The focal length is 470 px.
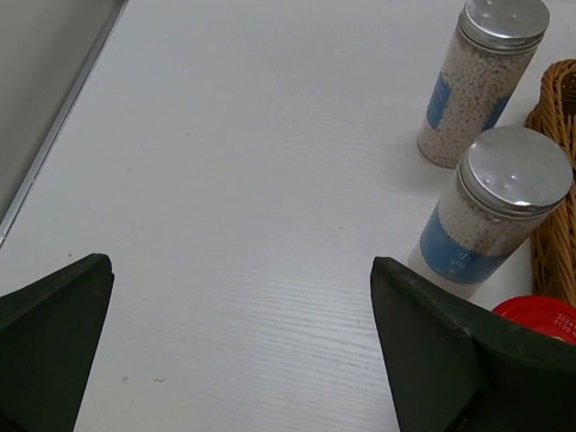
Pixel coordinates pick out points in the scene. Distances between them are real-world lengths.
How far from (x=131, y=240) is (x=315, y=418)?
21.6 cm

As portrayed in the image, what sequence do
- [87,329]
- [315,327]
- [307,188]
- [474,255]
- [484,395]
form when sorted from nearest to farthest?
[484,395], [87,329], [474,255], [315,327], [307,188]

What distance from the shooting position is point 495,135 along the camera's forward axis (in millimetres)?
280

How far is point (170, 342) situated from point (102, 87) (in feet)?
1.001

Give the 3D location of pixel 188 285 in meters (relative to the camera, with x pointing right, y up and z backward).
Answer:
(-0.085, -0.059, -0.393)

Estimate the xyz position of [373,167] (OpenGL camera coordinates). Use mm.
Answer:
(80, 46, -451)

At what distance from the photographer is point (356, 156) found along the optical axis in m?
0.457

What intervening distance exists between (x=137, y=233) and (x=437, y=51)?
1.238ft

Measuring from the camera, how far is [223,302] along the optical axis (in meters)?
0.385

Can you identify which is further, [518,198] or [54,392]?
[518,198]

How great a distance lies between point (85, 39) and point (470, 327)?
2.050 ft

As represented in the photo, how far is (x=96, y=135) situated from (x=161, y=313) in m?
0.213

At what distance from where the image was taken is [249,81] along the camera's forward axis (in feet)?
1.668

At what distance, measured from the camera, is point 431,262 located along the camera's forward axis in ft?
1.151

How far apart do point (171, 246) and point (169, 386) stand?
119 millimetres

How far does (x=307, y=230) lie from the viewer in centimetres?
41.8

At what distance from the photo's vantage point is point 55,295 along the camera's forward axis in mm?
108

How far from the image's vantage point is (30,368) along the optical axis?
0.096 m

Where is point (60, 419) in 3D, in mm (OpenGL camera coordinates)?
(-56, -50, -111)

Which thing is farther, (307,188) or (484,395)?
(307,188)

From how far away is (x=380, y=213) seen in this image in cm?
42.6

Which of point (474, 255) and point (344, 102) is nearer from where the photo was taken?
point (474, 255)

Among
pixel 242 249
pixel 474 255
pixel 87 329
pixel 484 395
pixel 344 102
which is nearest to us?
pixel 484 395
